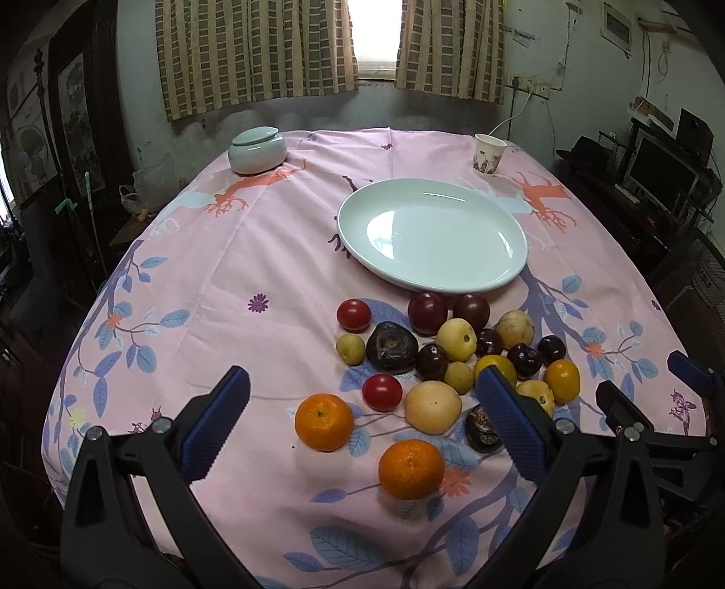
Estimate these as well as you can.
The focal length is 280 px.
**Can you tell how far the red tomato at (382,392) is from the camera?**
8.1 inches

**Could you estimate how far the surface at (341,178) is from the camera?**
19.3 inches

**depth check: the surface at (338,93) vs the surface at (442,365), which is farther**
the surface at (338,93)

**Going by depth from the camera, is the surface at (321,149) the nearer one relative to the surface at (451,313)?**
no

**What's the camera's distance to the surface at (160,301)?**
11.6 inches

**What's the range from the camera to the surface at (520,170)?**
21.8 inches

